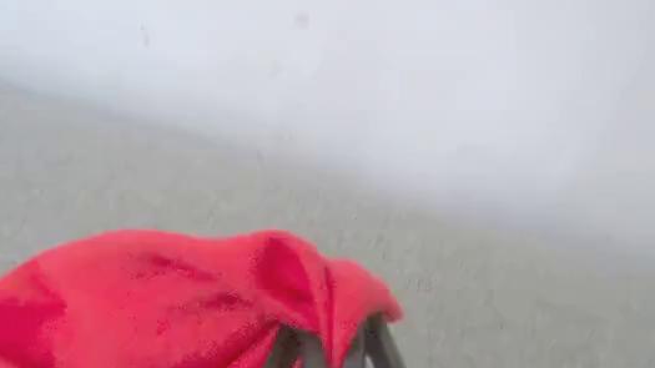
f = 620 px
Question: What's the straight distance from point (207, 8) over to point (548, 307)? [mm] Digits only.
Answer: 309

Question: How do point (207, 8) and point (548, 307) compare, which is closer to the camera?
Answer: point (548, 307)

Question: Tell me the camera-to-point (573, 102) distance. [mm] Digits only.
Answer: 426

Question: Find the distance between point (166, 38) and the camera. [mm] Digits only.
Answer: 485

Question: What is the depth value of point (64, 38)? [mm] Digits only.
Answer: 511

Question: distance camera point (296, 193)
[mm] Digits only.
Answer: 405

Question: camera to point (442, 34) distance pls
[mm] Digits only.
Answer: 419

